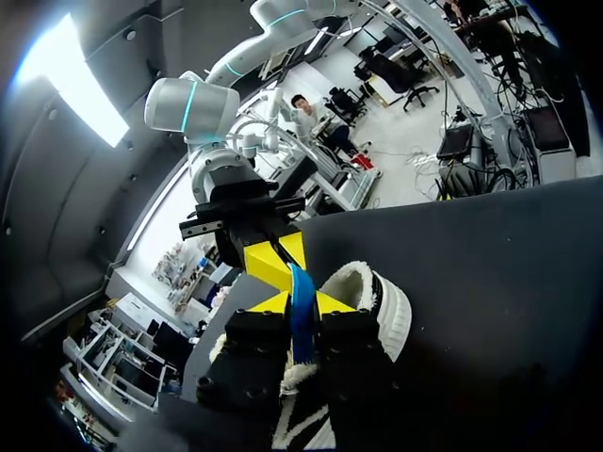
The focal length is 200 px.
the spot at (296, 321) vs the spot at (288, 244) closest: spot at (296, 321)
distance from camera to the insole at (301, 315) (cm): 9.8
excess range of the spot at (350, 87) relative to the spot at (439, 138) (cm): 331.3
camera distance difference the spot at (306, 189) vs the spot at (214, 153) (cm): 211.5
depth of the spot at (384, 201) (cm): 163.1
